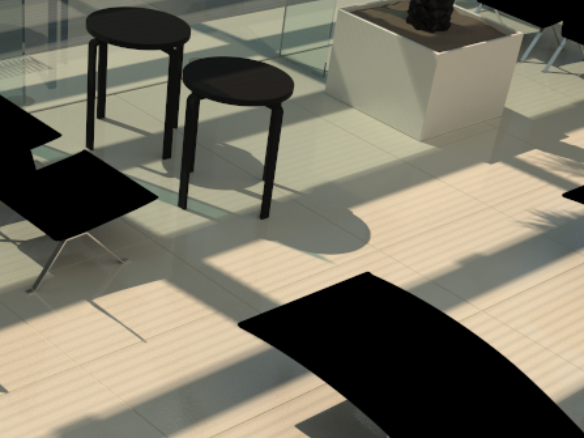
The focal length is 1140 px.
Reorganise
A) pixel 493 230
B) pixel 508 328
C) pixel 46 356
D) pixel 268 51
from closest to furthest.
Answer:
pixel 46 356 → pixel 508 328 → pixel 493 230 → pixel 268 51

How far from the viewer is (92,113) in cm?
777

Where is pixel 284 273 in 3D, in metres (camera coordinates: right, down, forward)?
(-0.05, 0.32, 6.78)

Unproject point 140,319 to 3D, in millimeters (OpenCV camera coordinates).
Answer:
(-815, 533, 6134)

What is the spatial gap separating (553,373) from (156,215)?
261 cm

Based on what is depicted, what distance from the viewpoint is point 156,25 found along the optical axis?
25.7 ft

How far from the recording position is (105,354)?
5800mm

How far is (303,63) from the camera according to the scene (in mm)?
9736

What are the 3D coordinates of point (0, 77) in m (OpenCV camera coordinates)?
(-1.89, -0.89, 7.69)

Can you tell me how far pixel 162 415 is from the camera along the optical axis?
5.41 m

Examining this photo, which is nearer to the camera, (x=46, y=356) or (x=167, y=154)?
(x=46, y=356)

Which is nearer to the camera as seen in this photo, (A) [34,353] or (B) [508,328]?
(A) [34,353]

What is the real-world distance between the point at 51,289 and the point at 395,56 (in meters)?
3.56

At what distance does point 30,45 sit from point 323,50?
98.3 inches

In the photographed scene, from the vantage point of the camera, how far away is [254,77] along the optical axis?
23.8 feet

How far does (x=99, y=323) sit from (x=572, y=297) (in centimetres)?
287

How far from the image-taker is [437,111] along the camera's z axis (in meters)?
8.75

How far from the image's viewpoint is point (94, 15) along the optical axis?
786cm

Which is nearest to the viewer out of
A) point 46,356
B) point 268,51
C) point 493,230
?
point 46,356

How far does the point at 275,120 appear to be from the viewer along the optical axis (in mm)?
7047

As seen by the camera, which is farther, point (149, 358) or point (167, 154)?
point (167, 154)

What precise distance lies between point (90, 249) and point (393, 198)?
2.19 meters

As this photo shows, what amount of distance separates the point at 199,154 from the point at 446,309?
2268 mm
